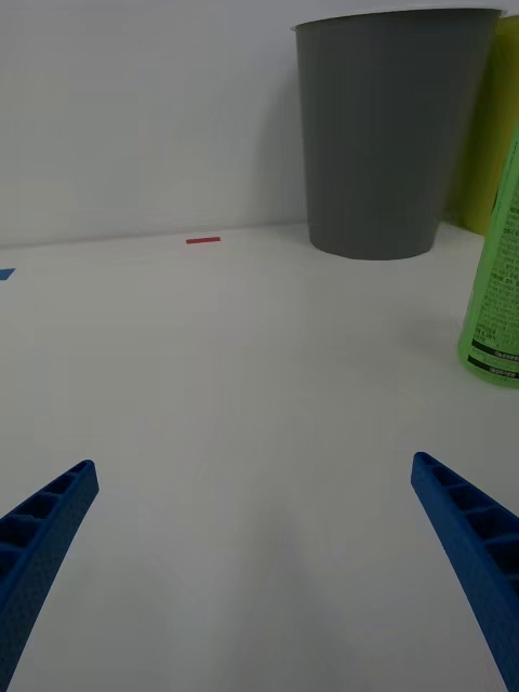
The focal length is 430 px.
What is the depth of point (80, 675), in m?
0.14
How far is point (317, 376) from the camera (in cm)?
29.6
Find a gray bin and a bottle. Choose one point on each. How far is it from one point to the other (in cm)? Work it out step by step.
Gray bin: at (384, 121), depth ≈ 40.5 cm
Bottle: at (489, 340), depth ≈ 27.6 cm
Difference in the image plane ≈ 21.4 cm
Depth difference = 40.5 - 27.6 = 12.9 cm
Straight-line distance = √(difference in the image plane² + depth difference²) = √(21.4² + 12.9²) = 25.0 cm
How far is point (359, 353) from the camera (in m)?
0.32
